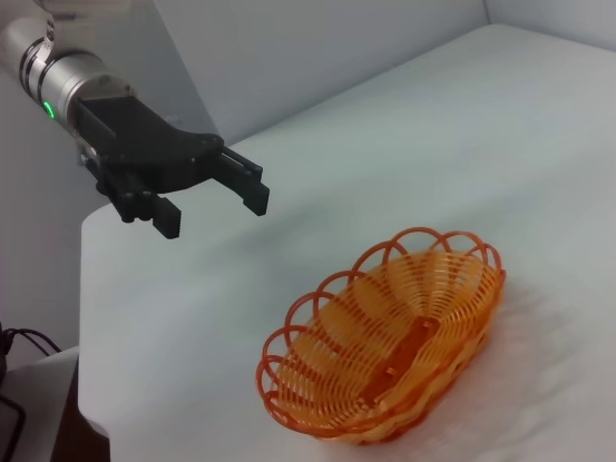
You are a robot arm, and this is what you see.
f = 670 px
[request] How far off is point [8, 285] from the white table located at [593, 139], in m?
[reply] 1.053m
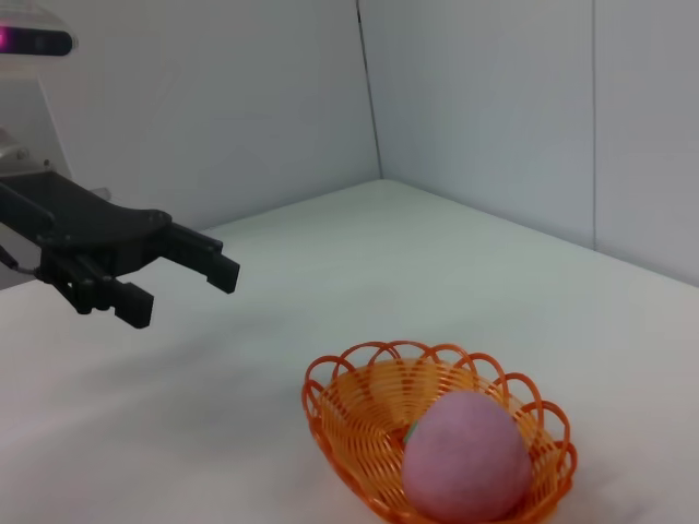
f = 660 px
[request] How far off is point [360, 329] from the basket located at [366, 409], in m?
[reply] 0.137m
